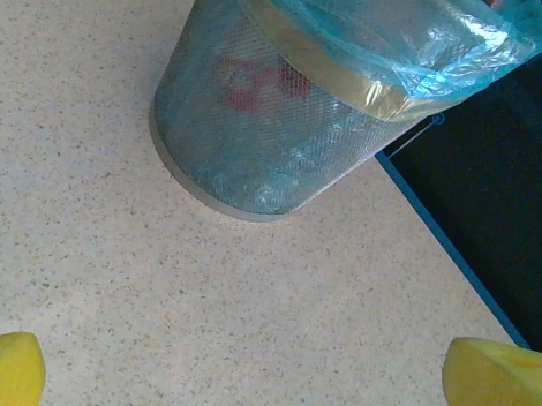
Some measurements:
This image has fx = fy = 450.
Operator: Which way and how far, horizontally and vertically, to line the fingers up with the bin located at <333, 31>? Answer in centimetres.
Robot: right: 5.7 centimetres and up: 3.6 centimetres
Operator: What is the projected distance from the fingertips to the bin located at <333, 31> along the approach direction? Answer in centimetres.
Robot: 23.3 centimetres
